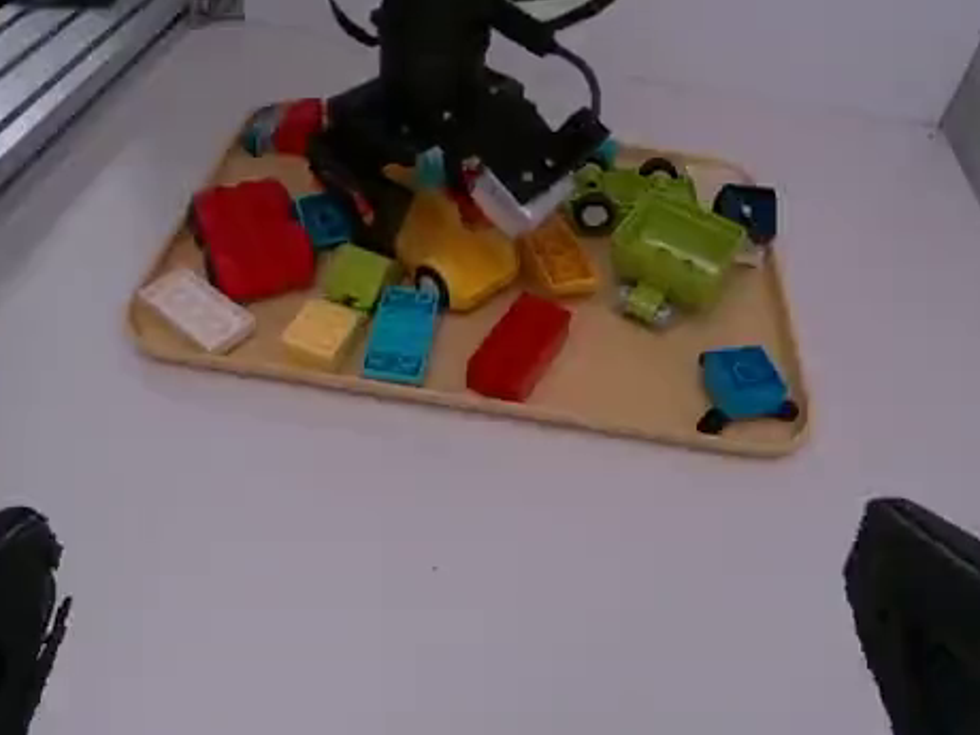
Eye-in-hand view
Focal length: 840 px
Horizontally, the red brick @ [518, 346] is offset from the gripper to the right.
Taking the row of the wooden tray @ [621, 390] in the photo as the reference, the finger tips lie below it.
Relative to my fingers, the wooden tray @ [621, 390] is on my right.
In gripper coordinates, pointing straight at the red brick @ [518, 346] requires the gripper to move down.
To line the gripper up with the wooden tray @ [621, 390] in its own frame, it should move 9 centimetres to the right and 20 centimetres down.
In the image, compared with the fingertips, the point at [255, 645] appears lower.
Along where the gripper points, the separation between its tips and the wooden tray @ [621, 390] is 31 centimetres.
